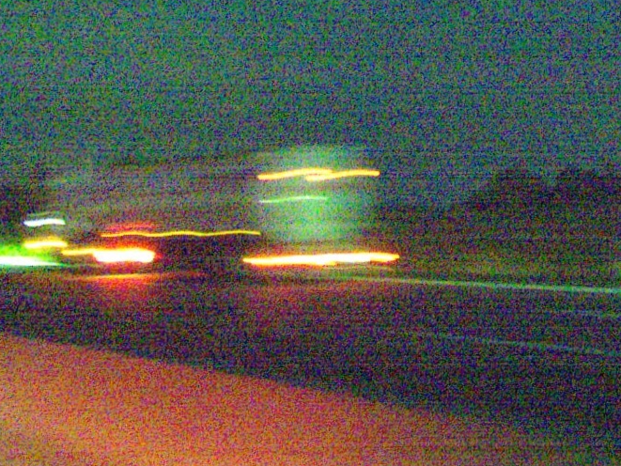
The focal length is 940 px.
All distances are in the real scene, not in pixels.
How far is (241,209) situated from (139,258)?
562cm

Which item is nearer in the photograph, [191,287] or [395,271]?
[395,271]

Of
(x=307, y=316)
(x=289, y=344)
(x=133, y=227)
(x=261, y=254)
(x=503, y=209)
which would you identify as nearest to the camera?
(x=289, y=344)

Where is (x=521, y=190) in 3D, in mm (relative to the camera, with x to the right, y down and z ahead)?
(8951, -1761, 39186)

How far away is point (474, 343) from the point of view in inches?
460

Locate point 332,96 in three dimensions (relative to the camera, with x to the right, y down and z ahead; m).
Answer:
(0.53, -3.11, 22.26)

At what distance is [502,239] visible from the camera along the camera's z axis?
33359 millimetres

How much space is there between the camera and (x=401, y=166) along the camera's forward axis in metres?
23.0

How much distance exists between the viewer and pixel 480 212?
134 feet

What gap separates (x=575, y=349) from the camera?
1073cm

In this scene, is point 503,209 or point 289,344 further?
point 503,209

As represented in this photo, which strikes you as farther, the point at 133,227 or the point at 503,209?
the point at 503,209

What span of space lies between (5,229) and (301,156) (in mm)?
49889

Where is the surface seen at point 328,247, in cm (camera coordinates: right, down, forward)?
(45, 34, 2258)

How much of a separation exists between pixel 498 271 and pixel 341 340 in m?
14.1

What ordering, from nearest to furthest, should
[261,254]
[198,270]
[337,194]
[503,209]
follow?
[337,194] < [261,254] < [198,270] < [503,209]

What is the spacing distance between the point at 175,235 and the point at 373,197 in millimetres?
7346

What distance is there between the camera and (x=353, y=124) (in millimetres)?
22306

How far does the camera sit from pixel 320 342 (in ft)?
41.4

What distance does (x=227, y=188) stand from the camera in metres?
25.5

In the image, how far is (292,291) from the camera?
21975 millimetres

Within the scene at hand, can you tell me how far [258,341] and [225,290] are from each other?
962 centimetres

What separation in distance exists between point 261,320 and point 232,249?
9515mm
